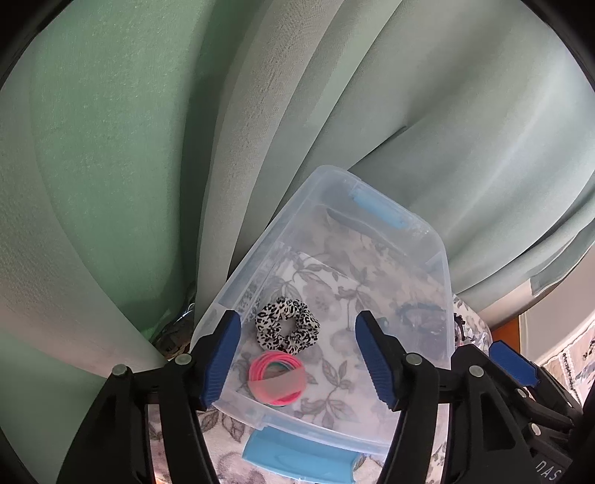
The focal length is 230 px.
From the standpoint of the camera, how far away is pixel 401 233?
0.32 meters

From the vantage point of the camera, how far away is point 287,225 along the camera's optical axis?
196 mm

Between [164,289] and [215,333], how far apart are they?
1.165 ft

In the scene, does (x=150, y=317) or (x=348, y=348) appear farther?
(x=150, y=317)

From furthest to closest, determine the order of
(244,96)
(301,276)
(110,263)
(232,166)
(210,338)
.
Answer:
(301,276), (110,263), (232,166), (244,96), (210,338)

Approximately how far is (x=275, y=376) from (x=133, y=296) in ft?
0.84

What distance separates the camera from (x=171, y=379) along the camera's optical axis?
6.3cm

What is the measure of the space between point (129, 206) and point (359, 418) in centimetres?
38.7

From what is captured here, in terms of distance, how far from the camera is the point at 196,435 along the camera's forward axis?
4.4 centimetres

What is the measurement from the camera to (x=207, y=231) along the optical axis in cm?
22.8

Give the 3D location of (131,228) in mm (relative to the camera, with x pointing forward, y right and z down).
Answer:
(210, -188, -31)

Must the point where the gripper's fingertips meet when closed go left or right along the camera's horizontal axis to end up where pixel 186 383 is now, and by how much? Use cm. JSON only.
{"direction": "left", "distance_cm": 3.9}

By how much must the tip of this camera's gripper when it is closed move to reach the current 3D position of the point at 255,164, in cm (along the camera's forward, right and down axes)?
(4.3, -3.3, -10.9)

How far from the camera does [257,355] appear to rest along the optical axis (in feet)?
0.89

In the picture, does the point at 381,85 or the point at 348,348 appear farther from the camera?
the point at 348,348

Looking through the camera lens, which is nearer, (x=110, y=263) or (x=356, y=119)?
(x=110, y=263)

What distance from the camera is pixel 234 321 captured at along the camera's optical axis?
106mm

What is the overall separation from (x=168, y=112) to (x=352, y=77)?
224mm

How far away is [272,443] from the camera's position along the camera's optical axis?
115mm

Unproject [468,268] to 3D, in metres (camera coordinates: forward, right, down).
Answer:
(0.399, 0.381, 0.029)

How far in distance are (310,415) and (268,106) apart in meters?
0.33

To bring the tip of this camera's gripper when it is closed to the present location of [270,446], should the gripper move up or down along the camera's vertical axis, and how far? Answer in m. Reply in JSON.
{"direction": "down", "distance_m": 0.093}

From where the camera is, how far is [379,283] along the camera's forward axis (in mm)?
421

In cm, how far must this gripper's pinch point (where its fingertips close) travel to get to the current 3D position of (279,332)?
16.9

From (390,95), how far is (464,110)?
11.0cm

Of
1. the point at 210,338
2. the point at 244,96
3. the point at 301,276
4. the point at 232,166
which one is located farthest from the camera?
the point at 301,276

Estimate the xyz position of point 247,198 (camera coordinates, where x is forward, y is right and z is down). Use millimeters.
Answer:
(202, -44, -52)
